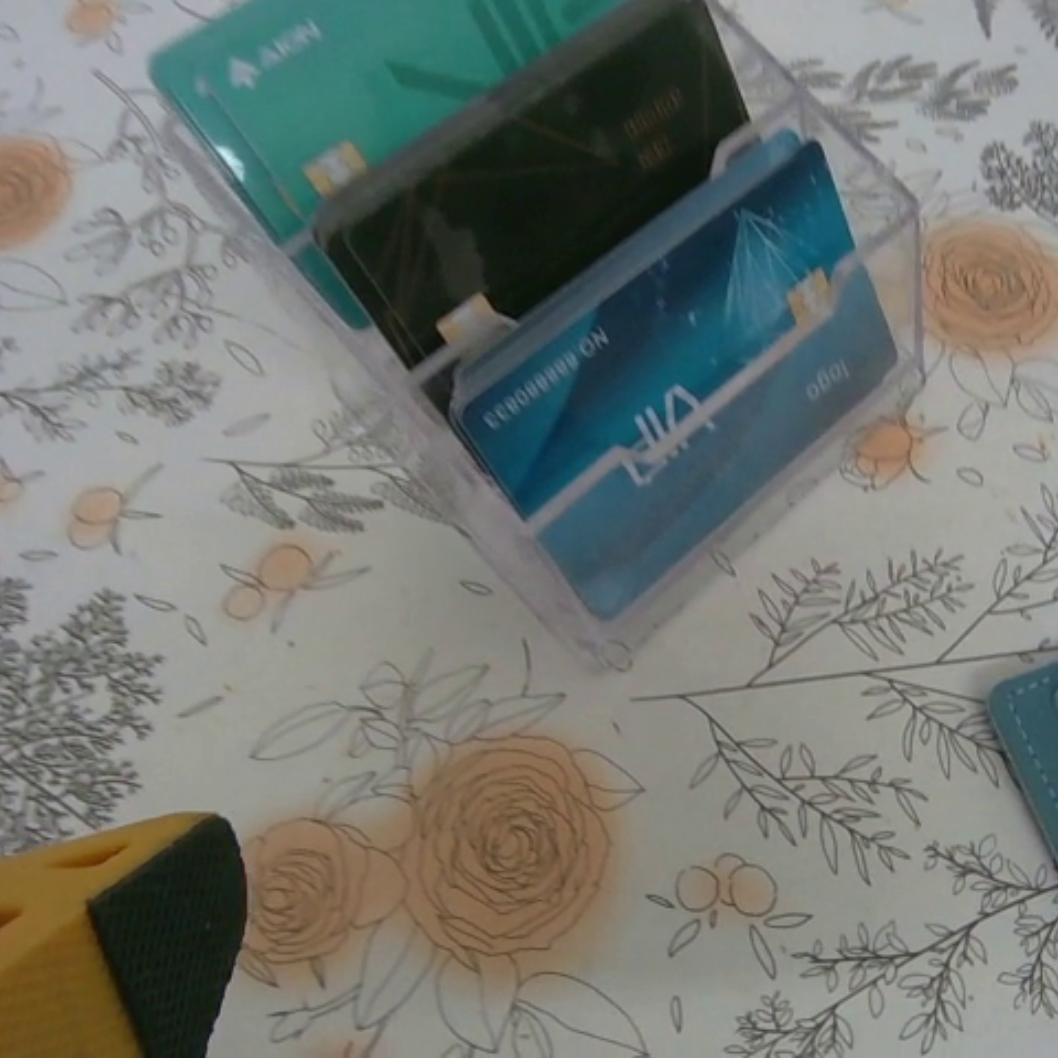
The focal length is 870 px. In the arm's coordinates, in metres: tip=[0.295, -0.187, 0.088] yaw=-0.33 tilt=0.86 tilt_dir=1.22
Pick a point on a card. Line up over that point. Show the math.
Card: at (523, 188)
Where the gripper would land: (653, 879)
Gap right in the image ~ -0.022 m
Gap up in the image ~ 0.117 m
Image right, in the arm's axes = (cos(yaw), sin(yaw)) = (cos(-0.33), sin(-0.33)) = (0.946, -0.324)
Image up, in the arm's axes = (-sin(yaw), cos(yaw)) = (0.324, 0.946)
Move = gap right * image right + gap up * image up = -0.022 * (0.946, -0.324) + 0.117 * (0.324, 0.946) = (0.017, 0.118) m
New position = tip + move = (0.295, -0.187) + (0.017, 0.118) = (0.312, -0.069) m
Length of the move = sqrt(0.017**2 + 0.118**2) = 0.119 m
Lined up to begin with (within 0.02 m)? 0.119 >= 0.02, so no
